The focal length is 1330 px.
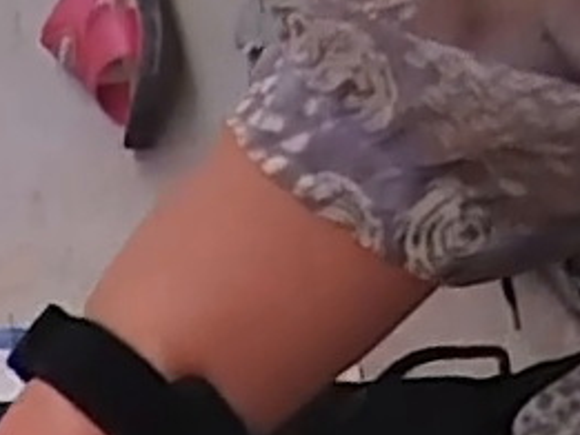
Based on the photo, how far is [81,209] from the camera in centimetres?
100.2

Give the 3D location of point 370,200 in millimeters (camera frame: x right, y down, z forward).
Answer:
(19, -4, 333)

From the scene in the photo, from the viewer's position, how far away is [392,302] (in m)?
0.348

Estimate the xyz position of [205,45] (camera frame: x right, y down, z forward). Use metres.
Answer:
(-0.069, -0.141, 1.094)

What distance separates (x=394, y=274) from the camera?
0.343 m

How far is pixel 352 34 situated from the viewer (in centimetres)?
31.9

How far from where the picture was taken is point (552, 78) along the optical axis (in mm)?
319

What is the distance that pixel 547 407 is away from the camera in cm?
43.8

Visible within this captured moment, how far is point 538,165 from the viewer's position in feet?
1.077

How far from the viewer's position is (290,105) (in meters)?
0.333

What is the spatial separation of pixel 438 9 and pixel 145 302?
10.0 cm

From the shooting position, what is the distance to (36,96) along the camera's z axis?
1082 mm

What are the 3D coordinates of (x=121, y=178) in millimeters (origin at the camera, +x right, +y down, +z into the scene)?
(-130, -30, 1024)
